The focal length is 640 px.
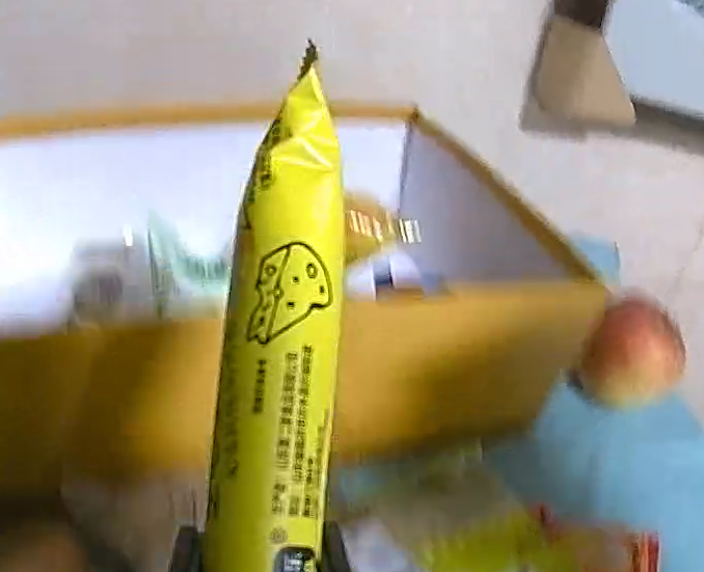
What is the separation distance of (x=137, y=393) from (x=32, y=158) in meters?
0.229

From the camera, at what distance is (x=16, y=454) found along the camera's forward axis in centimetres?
23.9

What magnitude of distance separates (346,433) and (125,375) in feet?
0.389

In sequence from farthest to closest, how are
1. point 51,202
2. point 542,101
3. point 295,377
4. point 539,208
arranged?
point 539,208
point 542,101
point 51,202
point 295,377

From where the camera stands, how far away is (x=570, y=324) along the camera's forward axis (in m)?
0.320

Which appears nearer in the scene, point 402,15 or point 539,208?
point 402,15

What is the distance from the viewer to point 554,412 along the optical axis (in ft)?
1.337

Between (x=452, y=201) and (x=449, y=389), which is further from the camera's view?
(x=452, y=201)

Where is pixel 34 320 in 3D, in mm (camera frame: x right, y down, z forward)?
(-205, 18, 378)

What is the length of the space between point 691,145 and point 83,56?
609 mm

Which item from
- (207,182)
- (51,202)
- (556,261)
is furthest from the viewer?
(207,182)

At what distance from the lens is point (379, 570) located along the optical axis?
0.835ft

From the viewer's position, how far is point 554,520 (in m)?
0.317

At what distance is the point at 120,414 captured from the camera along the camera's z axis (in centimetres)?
24.6

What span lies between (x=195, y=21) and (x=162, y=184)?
0.424 ft

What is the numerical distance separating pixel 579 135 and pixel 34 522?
56.7 centimetres

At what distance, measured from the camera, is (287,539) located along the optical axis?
0.097m

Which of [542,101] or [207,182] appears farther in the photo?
[542,101]

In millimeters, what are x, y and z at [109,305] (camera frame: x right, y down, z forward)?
(-150, 10, 378)

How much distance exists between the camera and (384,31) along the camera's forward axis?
485 mm

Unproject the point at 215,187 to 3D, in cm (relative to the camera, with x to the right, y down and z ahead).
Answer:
(-9.7, -7.3, 45.1)

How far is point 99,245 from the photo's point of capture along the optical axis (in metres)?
0.441

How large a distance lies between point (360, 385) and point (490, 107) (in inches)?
13.96
